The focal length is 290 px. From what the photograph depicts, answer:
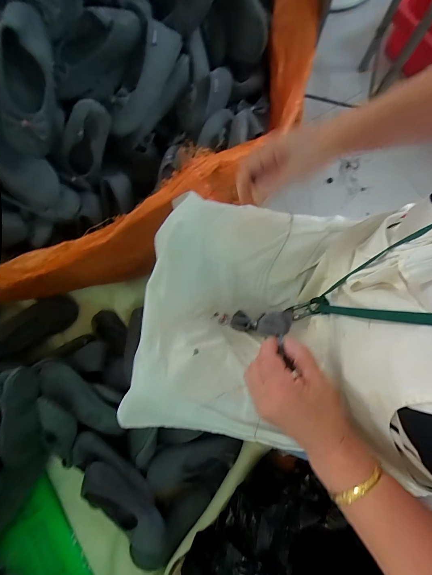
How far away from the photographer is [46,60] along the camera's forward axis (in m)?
0.574

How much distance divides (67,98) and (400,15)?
1.148 m

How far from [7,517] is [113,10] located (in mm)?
1168

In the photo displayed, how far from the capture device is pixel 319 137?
1.150 ft

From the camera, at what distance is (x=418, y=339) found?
20.8cm

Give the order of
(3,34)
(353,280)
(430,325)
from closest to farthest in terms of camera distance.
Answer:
(430,325) → (353,280) → (3,34)

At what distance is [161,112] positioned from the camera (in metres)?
0.683

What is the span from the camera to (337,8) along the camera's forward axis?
1.142 m

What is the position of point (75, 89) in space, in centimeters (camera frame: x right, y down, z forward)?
(-30.3, -42.4, 63.2)

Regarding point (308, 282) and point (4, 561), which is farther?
point (4, 561)

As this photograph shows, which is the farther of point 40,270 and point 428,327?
point 40,270

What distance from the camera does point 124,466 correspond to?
26.26 inches

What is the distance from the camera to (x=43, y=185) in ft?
2.178

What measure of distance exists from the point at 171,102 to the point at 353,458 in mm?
748

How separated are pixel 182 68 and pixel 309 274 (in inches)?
21.99

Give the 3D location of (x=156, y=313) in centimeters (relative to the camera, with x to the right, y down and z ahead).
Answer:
(-9.3, 4.2, 44.4)

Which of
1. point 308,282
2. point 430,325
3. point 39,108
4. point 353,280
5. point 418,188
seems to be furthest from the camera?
point 418,188

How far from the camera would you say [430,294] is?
213 mm

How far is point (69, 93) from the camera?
0.637 metres

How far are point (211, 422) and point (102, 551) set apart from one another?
2.093 feet

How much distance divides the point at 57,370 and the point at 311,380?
0.601 meters

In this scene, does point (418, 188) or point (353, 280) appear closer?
point (353, 280)

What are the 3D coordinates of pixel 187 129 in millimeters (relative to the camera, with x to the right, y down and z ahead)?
(-71, -394, 731)
